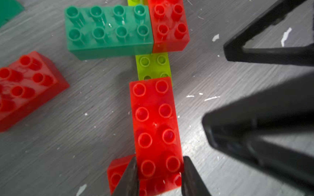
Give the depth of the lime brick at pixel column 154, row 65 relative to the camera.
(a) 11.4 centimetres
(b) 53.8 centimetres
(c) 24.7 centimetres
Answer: a
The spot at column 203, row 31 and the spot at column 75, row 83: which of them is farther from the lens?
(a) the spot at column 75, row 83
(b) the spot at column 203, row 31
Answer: b
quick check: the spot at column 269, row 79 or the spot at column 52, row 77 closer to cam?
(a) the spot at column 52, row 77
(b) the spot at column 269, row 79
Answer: a
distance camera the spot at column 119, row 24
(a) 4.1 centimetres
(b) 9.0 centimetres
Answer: b
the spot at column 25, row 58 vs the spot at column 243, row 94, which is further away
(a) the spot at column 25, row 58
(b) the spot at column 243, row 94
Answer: b
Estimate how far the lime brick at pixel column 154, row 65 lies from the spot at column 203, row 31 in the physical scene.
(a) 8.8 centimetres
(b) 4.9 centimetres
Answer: a
